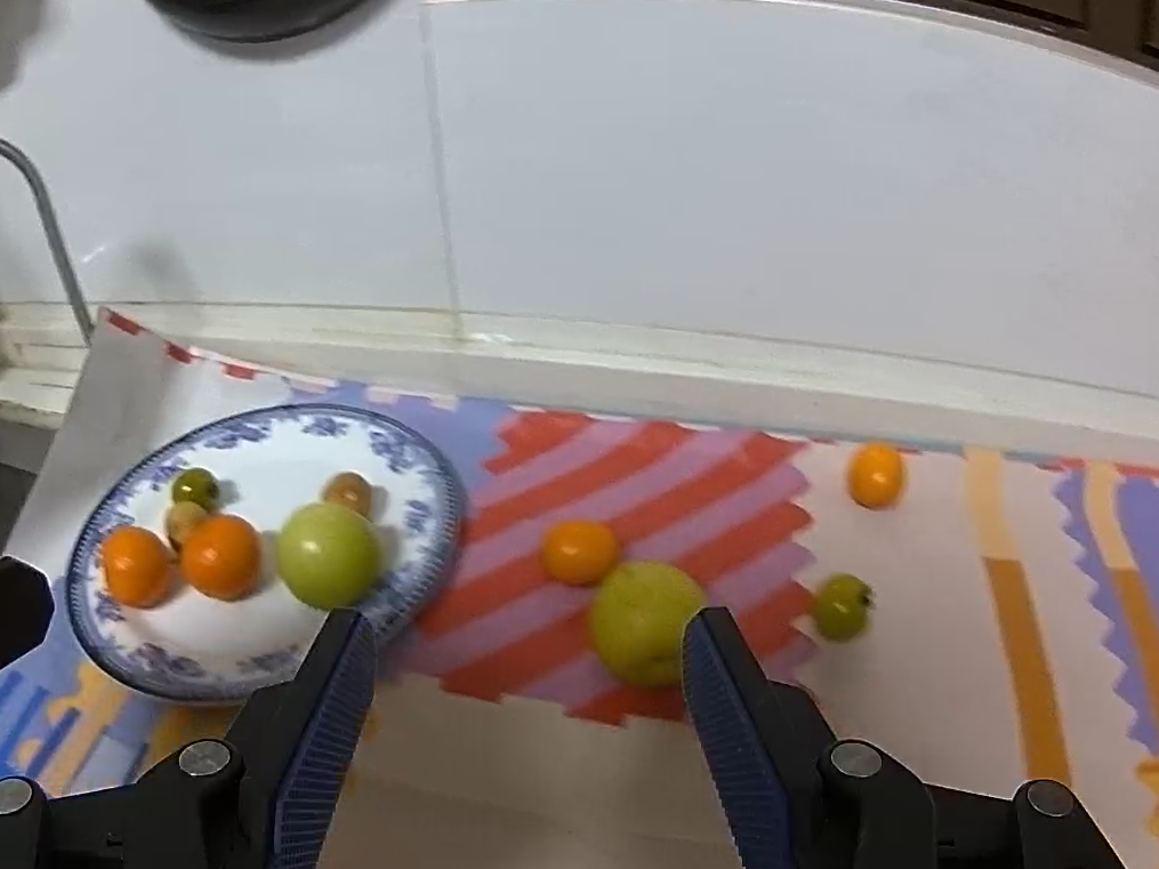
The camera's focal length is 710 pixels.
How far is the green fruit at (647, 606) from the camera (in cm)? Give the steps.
Real size ≈ 4.7 cm
Endpoints: (622, 680), (662, 564)
Size in the image = √((662 − 622)² + (680 − 564)²) = 123 px
Distance = focal length × real size / size in the image = 710 × 4.7 / 123 = 27.1 cm
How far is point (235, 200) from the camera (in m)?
0.41
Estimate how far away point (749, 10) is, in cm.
27.1
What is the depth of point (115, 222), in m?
0.44
